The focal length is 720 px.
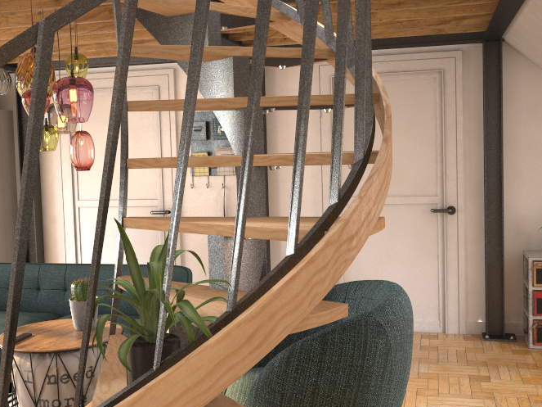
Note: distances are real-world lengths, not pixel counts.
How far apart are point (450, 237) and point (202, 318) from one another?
14.1ft

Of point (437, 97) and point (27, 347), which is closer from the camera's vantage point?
point (27, 347)

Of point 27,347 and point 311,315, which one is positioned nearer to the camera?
point 311,315

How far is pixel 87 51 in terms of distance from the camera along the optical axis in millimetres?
5625

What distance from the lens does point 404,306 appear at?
10.1 ft

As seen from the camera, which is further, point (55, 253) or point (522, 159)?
point (55, 253)

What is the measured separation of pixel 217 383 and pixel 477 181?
14.6ft

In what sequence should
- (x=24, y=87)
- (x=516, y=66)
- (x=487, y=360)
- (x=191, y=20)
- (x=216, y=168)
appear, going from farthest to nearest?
1. (x=216, y=168)
2. (x=516, y=66)
3. (x=487, y=360)
4. (x=24, y=87)
5. (x=191, y=20)

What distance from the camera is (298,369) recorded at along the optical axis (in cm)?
289

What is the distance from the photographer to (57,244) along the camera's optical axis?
682 cm

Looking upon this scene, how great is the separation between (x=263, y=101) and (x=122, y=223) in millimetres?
736

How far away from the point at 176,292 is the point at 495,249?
13.6ft

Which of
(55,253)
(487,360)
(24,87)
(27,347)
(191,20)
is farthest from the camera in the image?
(55,253)

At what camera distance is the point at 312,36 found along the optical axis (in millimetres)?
2143

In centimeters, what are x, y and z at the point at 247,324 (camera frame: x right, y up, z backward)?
(-6, -32, -194)

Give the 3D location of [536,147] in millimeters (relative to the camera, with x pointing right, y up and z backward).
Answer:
(2097, 441, -5813)

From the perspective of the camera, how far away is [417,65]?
593 centimetres

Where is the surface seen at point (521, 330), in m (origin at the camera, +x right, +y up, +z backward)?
(2.01, -1.02, -5.95)

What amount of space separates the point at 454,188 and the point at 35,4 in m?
3.59

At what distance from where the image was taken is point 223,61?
3.13 m

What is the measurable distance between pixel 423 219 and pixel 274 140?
142 cm

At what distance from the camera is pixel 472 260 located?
5996mm

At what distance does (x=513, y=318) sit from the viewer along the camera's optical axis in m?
5.97
